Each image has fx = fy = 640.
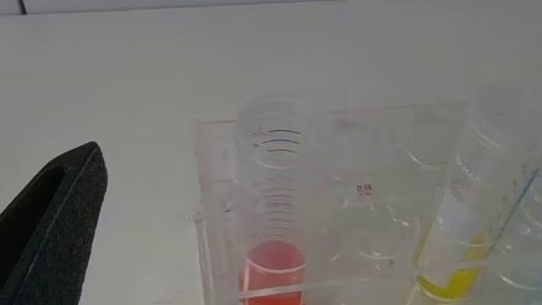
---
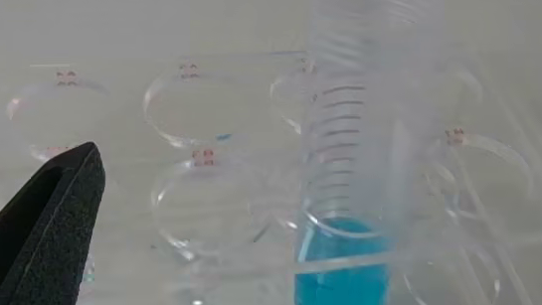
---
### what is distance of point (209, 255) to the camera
0.236 m

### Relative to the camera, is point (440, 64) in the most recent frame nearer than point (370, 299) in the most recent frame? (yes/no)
no

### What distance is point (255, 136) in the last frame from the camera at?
0.284 m

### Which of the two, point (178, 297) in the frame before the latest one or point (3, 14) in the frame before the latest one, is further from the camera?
point (3, 14) in the frame before the latest one

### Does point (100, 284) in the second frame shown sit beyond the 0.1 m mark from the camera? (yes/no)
yes

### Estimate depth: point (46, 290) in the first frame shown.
0.093 m

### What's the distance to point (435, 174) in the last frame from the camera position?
0.274 m

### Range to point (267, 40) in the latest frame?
0.332 m

